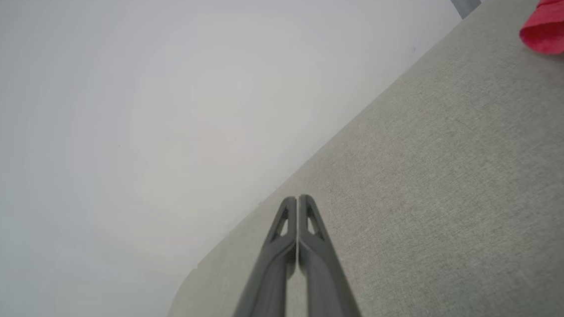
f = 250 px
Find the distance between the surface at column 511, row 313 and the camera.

4.9 in

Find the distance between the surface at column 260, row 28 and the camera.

18.1 in

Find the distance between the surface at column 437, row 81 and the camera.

11.2 in

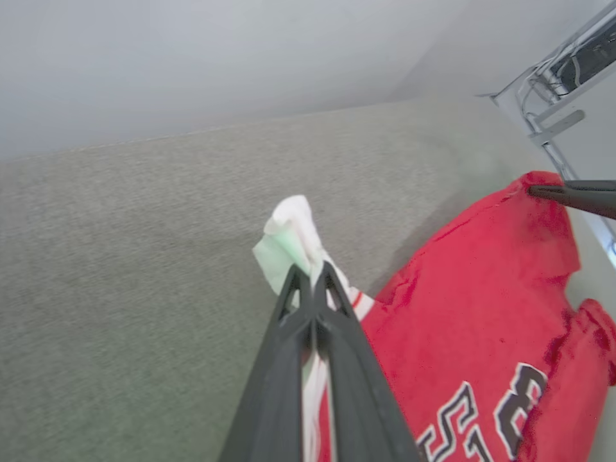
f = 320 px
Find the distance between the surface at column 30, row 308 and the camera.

6.2 in

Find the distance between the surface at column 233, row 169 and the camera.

9.2 in

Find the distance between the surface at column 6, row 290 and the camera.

6.2 in

